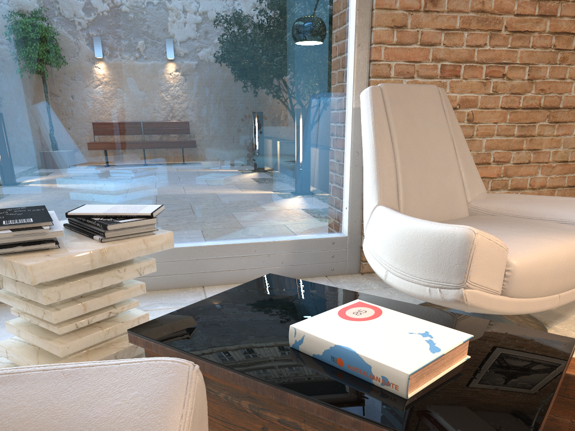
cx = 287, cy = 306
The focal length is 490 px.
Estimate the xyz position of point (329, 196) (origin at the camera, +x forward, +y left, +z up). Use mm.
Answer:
(2715, -235, 611)

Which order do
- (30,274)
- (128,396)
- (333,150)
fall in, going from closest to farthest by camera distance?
(128,396) → (30,274) → (333,150)

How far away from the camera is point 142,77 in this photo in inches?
90.4

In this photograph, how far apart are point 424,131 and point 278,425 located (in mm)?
1676

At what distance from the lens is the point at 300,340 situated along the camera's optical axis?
3.67 feet

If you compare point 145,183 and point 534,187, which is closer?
point 145,183

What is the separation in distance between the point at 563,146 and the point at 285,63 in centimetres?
169

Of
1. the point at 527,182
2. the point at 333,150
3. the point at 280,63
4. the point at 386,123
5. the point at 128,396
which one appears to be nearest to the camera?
the point at 128,396

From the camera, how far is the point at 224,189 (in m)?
2.57

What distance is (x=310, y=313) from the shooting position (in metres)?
1.36

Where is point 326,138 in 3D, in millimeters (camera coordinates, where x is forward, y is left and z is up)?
(2601, -207, 895)

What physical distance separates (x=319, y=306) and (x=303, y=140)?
146cm

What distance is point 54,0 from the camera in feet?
6.94

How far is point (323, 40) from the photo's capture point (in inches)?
95.6

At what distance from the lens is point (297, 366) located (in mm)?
1071

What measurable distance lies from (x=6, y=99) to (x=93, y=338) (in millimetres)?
1371

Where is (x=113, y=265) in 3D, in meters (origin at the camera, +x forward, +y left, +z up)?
(1.59, 0.56, 0.13)

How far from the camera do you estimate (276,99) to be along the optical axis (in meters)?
2.47

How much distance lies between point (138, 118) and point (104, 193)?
401 millimetres

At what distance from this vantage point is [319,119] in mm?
2556

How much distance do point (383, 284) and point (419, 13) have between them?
1.35 m

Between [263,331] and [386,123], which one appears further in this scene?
[386,123]

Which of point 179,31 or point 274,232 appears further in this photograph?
point 274,232
